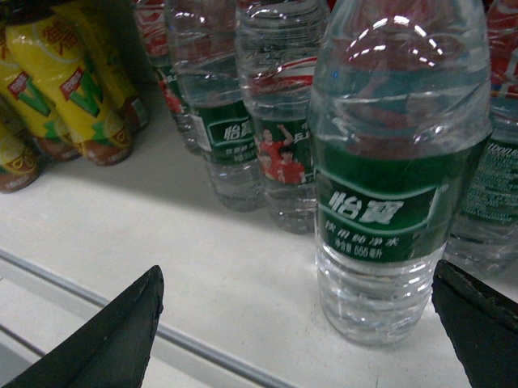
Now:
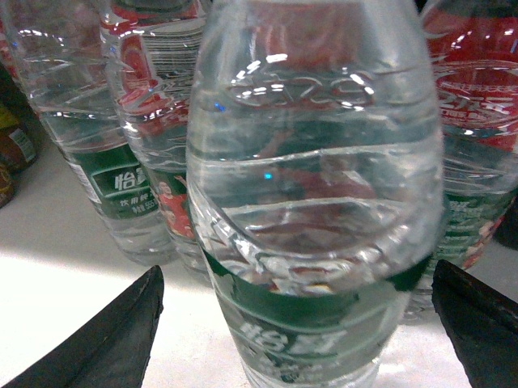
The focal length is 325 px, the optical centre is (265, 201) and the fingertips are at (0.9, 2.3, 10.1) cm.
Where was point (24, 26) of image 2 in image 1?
[179, 10]
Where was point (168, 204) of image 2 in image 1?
[267, 150]
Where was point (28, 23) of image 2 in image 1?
[182, 7]
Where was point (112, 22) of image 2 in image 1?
[247, 2]
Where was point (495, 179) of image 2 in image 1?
out of view
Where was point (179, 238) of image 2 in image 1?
[270, 182]
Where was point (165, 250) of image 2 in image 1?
[253, 198]
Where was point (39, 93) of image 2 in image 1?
[180, 59]
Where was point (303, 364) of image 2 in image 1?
[369, 236]
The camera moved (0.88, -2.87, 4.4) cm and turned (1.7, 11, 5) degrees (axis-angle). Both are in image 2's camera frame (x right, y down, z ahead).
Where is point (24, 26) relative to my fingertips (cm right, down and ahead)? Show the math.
In image 1: (179, 10)
Lens distortion: small
Corrected for the turn = (179, 10) rotated by (-1.7, -11, -5) degrees = (92, 20)
Parallax in x = 92 - 24 = 68 px
Pixels from centre = 92 - 265 = -173 px
Depth = (focal length × move right - pixels from centre × move ahead) / parallax = (325 × 0.88 - (-173) × 4.4) / 68 = (286 - (-761.2)) / 68 = 1047.2 / 68 = 15.4 cm
Right of the camera = (x - centre x) × depth / focal length = (24 - 265) × 15.4 / 325 = -11.4 cm
Down from the camera = (y - centre y) × depth / focal length = (26 - 201) × 15.4 / 325 = -8.3 cm
Offset = (right, down, depth) - fingertips = (-11.4, -8.3, 15.4) - (0.9, 2.3, 10.1) = (-12.3, -10.6, 5.3) cm
Would the fingertips close on that exact spot? no
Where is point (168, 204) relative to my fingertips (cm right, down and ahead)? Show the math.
In image 1: (267, 150)
Lens distortion: small
Corrected for the turn = (267, 150) rotated by (-1.7, -11, -5) degrees = (200, 162)
Parallax in y = 162 - 204 = -42 px
Pixels from centre = 162 - 201 = -39 px
Depth = (focal length × move down - pixels from centre × move ahead) / parallax = (325 × (-2.87) - (-39) × 4.4) / (-42) = (-932.75 - (-171.6)) / (-42) = -761.15 / (-42) = 18.1 cm
Right of the camera = (x - centre x) × depth / focal length = (168 - 265) × 18.1 / 325 = -5.4 cm
Down from the camera = (y - centre y) × depth / focal length = (204 - 201) × 18.1 / 325 = 0.2 cm
Offset = (right, down, depth) - fingertips = (-5.4, 0.2, 18.1) - (0.9, 2.3, 10.1) = (-6.3, -2.1, 8.0) cm
Would the fingertips close on that exact spot? no
